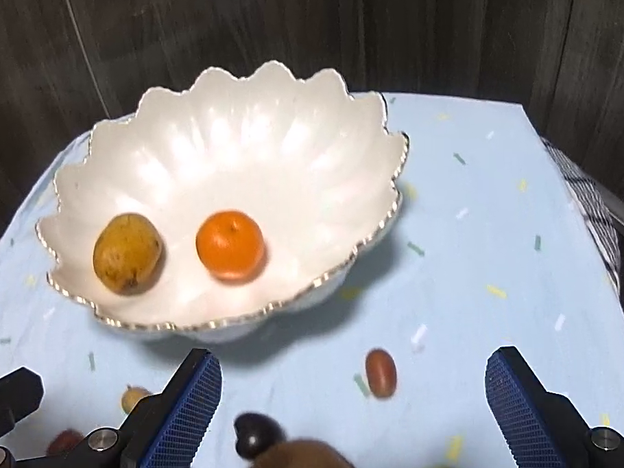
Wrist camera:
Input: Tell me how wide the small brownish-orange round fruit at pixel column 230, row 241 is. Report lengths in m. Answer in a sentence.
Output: The breadth of the small brownish-orange round fruit at pixel column 230, row 241 is about 0.045 metres.
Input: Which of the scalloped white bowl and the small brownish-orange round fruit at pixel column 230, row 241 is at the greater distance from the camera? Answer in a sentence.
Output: Of the scalloped white bowl and the small brownish-orange round fruit at pixel column 230, row 241, the more distant from the viewpoint is the scalloped white bowl.
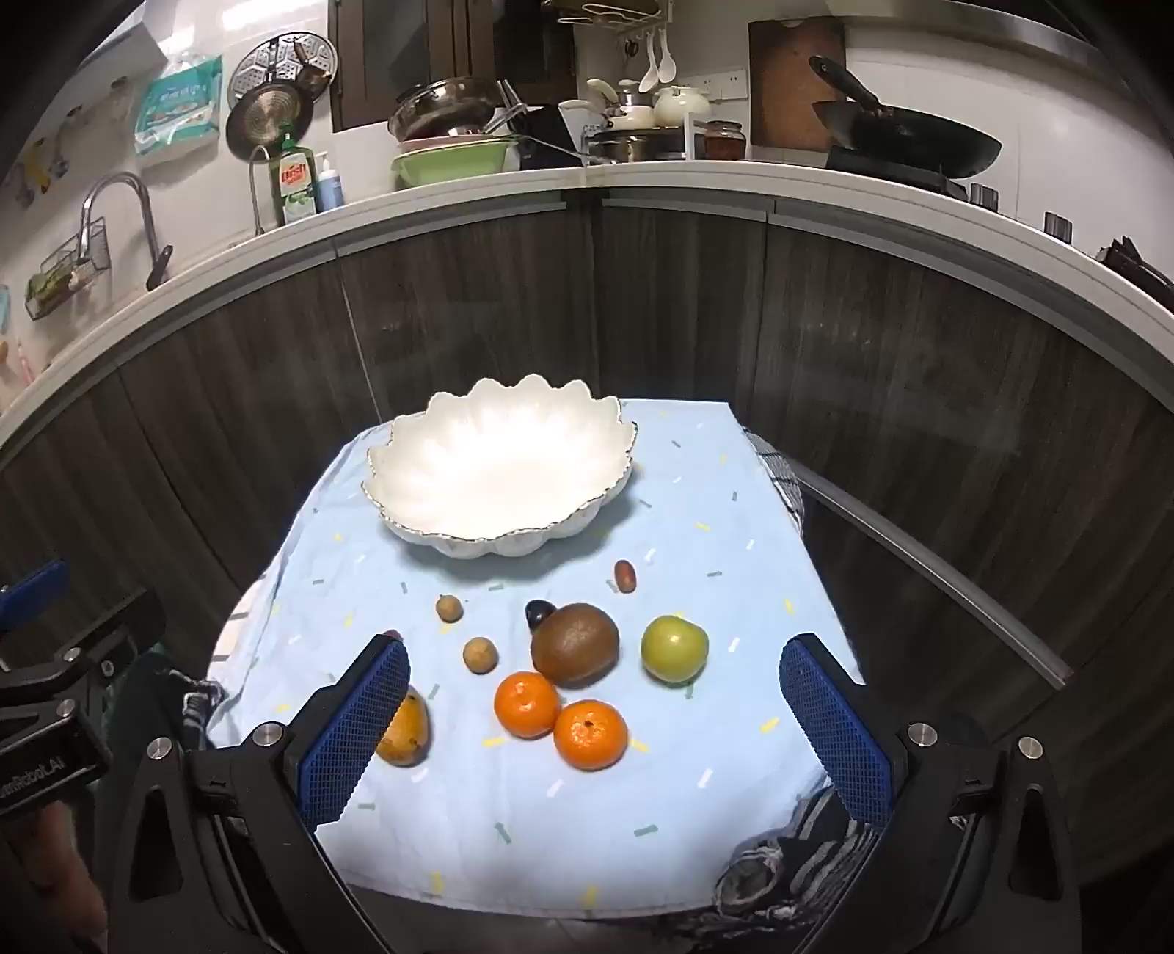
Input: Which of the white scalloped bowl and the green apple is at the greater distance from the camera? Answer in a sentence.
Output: Of the white scalloped bowl and the green apple, the more distant from the viewpoint is the white scalloped bowl.
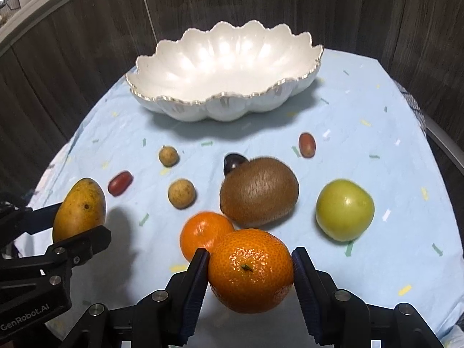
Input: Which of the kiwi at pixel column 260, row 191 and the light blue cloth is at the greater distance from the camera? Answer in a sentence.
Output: Of the kiwi at pixel column 260, row 191 and the light blue cloth, the more distant from the viewpoint is the light blue cloth.
